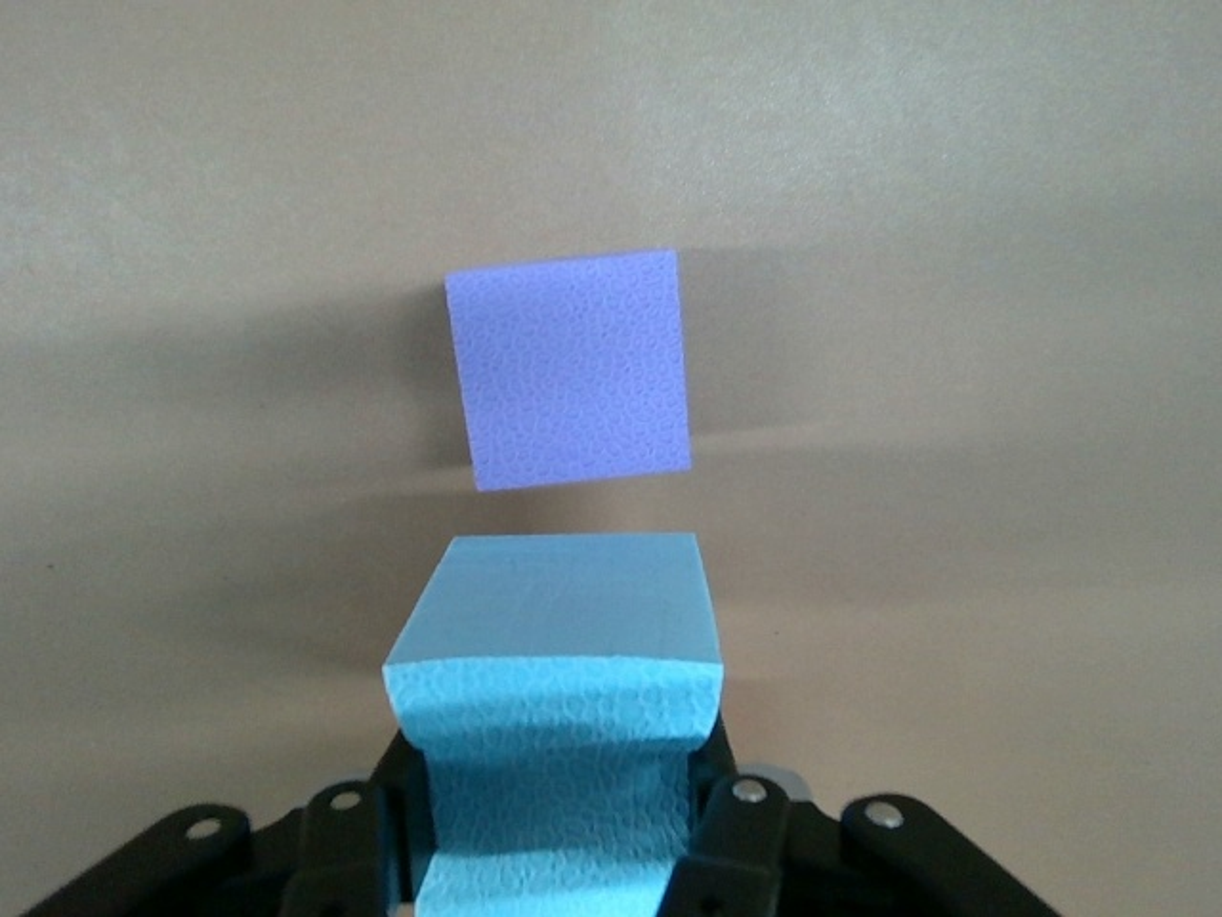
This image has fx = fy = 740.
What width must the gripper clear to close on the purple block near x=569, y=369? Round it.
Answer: 6 cm
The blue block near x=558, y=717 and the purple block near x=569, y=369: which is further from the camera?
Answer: the purple block
